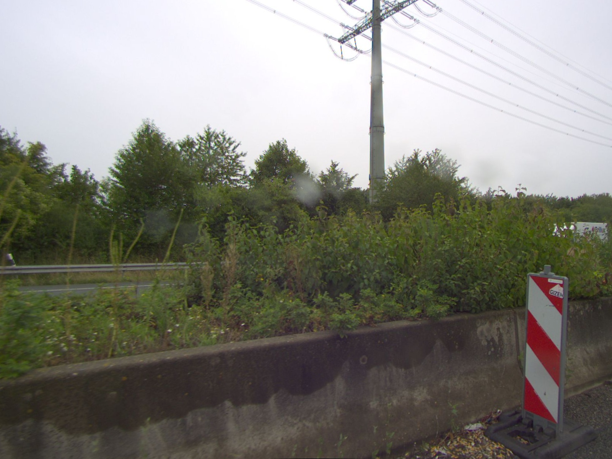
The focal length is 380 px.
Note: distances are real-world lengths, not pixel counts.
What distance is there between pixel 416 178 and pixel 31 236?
27358 mm

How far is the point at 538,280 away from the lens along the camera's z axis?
2.75 m

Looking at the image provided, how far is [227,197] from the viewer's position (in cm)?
2353

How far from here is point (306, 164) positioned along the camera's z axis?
126 feet

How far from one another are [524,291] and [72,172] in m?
28.0

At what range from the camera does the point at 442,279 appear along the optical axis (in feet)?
11.1

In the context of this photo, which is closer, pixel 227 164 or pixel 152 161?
pixel 152 161

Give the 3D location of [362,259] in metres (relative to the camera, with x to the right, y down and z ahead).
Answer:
(0.53, 0.27, 3.46)

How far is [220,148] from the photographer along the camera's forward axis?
106 feet

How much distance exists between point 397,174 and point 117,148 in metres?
22.3

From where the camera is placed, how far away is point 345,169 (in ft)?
117

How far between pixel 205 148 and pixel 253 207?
10783 mm

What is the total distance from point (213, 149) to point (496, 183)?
30454mm

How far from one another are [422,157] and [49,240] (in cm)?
2794

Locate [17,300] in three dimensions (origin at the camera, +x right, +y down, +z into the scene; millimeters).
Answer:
(-7597, 1797, 10203)

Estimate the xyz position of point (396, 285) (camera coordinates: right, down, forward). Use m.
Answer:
(0.88, 0.52, 3.64)

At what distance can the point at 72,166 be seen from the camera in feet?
81.5

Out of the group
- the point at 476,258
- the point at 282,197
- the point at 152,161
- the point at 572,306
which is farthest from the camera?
the point at 282,197

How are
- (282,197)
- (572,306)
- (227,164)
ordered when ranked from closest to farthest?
(572,306), (282,197), (227,164)

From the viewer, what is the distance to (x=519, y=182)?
3.59 m

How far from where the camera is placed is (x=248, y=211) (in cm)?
2524

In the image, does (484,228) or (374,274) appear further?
(484,228)

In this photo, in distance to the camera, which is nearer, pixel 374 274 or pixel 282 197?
pixel 374 274
